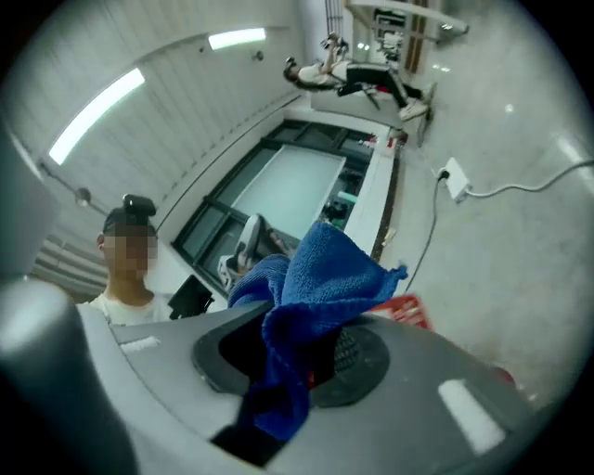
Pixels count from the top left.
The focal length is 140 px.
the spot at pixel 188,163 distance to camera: 173.0 centimeters
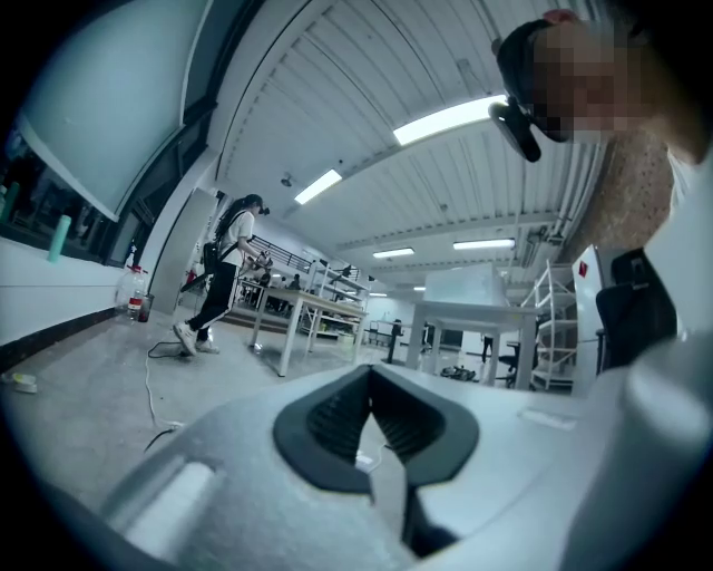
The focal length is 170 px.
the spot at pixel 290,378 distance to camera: 119.3 centimeters
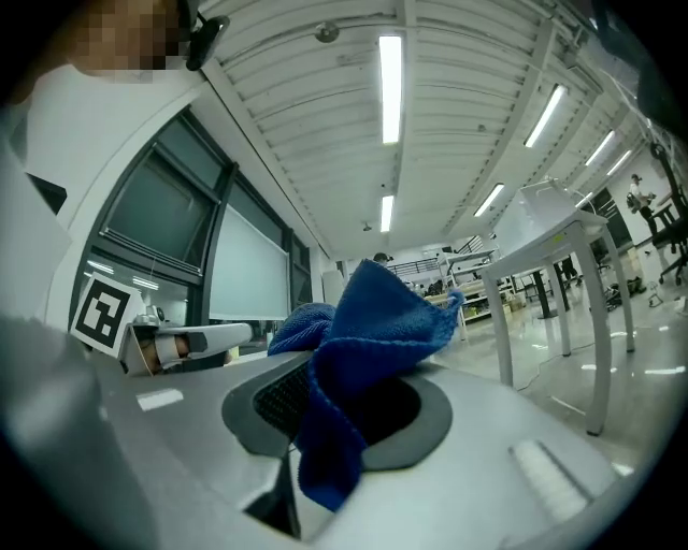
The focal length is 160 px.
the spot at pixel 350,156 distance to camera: 203.8 centimeters
